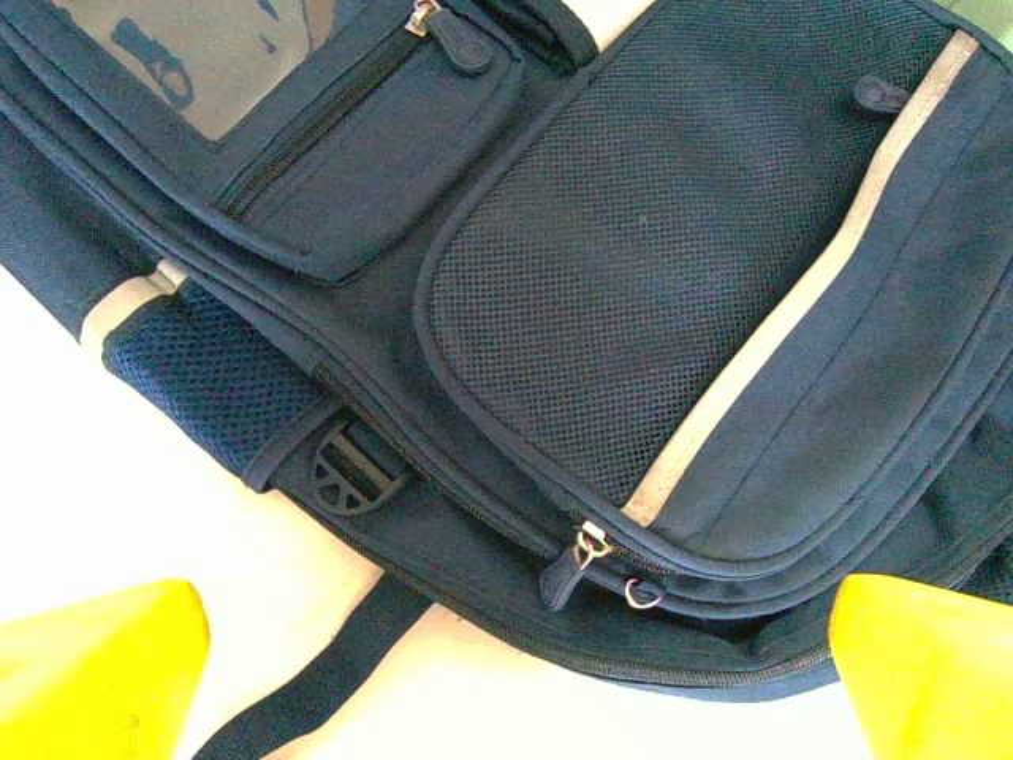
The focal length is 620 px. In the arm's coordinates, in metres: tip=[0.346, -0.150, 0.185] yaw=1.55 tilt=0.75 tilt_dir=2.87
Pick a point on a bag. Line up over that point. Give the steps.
Bag: at (621, 339)
Where the gripper would land: (438, 579)
Offset right in the picture ~ 0.052 m
Offset up in the picture ~ 0.072 m
Picture right, in the arm's axes = (cos(yaw), sin(yaw)) = (cos(1.55), sin(1.55)) = (0.021, 1.000)
Picture up, in the arm's axes = (-sin(yaw), cos(yaw)) = (-1.000, 0.021)
Move = offset right * picture right + offset up * picture up = 0.052 * (0.021, 1.000) + 0.072 * (-1.000, 0.021) = (-0.071, 0.054) m
New position = tip + move = (0.346, -0.150) + (-0.071, 0.054) = (0.275, -0.096) m
Distance to move = sqrt((-0.071)**2 + 0.054**2) = 0.089 m
Lined up before the move (within 0.02 m)? 0.089 >= 0.02, so no
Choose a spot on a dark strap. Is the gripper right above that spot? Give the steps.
Dark strap: at (293, 711)
Where the gripper would land: (438, 579)
Offset right in the picture ~ -0.048 m
Offset up in the picture ~ -0.047 m
Picture right, in the arm's axes = (cos(yaw), sin(yaw)) = (cos(1.55), sin(1.55)) = (0.021, 1.000)
Picture up, in the arm's axes = (-sin(yaw), cos(yaw)) = (-1.000, 0.021)
Move = offset right * picture right + offset up * picture up = -0.048 * (0.021, 1.000) + (-0.047) * (-1.000, 0.021) = (0.046, -0.049) m
New position = tip + move = (0.346, -0.150) + (0.046, -0.049) = (0.392, -0.199) m
Distance to move = sqrt(0.046**2 + (-0.049)**2) = 0.067 m
Lined up (within 0.02 m)? 0.067 >= 0.02, so no
